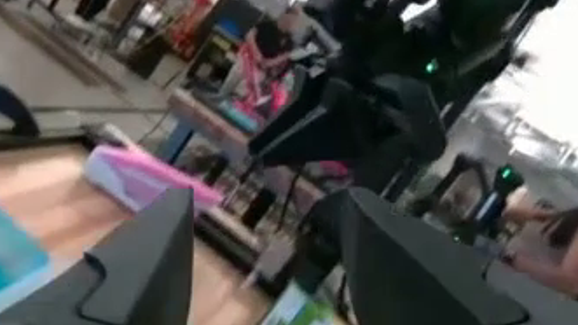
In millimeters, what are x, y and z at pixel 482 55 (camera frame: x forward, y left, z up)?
(417, -137, 78)

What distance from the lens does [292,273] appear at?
2.557ft

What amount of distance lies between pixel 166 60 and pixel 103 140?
3995 mm

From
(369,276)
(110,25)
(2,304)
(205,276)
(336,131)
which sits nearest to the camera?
(369,276)

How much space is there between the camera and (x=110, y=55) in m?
4.653

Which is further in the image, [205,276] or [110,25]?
[110,25]

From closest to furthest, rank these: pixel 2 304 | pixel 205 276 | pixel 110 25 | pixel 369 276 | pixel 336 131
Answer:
1. pixel 369 276
2. pixel 2 304
3. pixel 336 131
4. pixel 205 276
5. pixel 110 25

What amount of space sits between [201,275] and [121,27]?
425.3 cm

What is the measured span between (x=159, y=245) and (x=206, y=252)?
26.82 inches

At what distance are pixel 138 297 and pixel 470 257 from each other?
4.4 centimetres

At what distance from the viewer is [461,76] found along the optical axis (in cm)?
42.9

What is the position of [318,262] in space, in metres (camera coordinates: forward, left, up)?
(0.772, -0.037, -0.132)

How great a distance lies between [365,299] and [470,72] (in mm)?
368

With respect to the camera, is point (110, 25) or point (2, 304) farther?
point (110, 25)

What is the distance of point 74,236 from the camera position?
546mm

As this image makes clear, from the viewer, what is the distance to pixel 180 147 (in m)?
1.872

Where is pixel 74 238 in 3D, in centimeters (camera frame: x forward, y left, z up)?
(54.2, 21.1, -7.5)

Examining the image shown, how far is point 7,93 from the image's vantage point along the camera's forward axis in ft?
2.080

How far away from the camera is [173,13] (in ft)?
14.779

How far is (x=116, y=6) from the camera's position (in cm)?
447.3

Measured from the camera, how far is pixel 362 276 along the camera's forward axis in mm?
96

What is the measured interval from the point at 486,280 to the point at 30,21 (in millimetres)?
4830

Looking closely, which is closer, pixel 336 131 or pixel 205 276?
pixel 336 131
